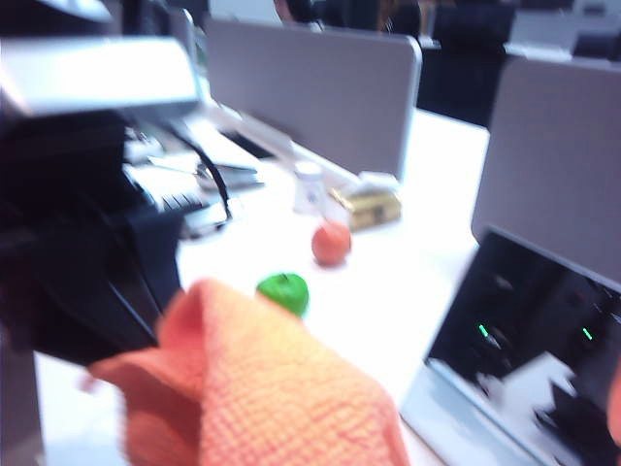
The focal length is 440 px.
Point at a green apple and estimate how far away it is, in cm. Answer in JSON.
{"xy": [285, 288], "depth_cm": 57.1}
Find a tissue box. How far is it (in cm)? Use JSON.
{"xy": [375, 208], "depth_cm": 85.1}
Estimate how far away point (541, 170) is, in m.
0.66
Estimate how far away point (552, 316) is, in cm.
36.0
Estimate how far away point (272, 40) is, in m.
1.29
